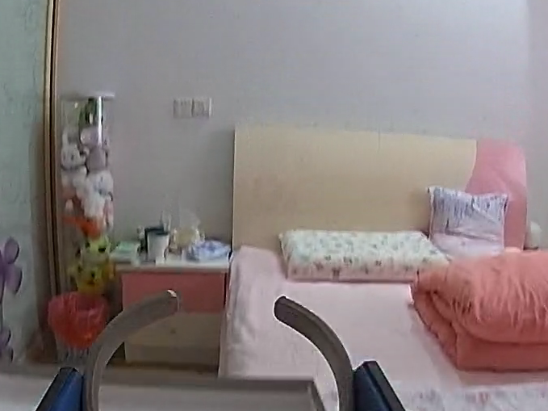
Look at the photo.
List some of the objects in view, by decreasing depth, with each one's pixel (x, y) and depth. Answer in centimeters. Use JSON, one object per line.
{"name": "floral pillow", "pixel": [462, 224], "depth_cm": 205.0}
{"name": "pink nightstand", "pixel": [192, 338], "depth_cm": 204.7}
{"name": "floral pillow", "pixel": [309, 255], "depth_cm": 186.1}

